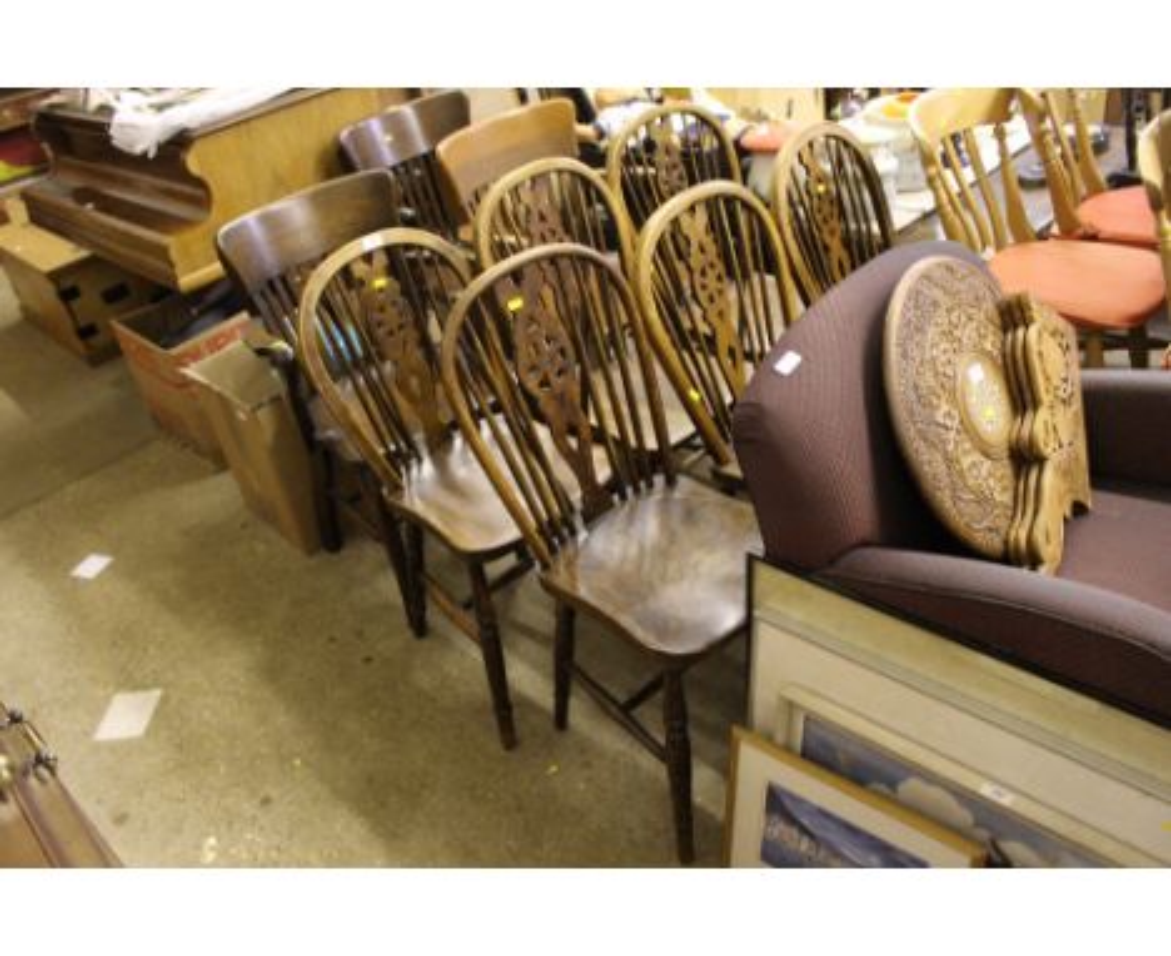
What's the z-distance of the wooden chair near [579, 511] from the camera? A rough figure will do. 2.3 metres
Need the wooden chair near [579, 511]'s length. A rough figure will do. 1.1 metres
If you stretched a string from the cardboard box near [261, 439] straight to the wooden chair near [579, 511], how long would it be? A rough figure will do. 0.9 metres
